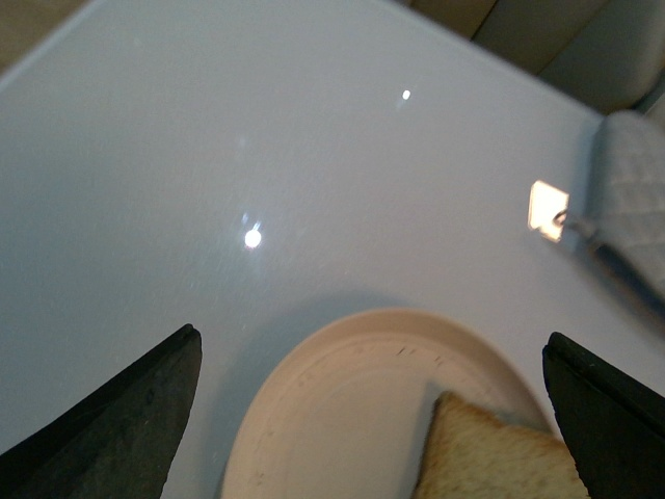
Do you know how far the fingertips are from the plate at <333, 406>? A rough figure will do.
The plate at <333, 406> is 18 cm away.
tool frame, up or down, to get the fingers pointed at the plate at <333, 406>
You'd move down.
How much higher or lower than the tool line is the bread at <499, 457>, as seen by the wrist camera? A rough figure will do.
16 cm down.
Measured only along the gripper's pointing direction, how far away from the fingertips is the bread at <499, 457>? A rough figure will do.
Roughly 8 cm.
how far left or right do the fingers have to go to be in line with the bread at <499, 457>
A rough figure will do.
Just about 9 cm to the right.
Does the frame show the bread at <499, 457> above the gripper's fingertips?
No.
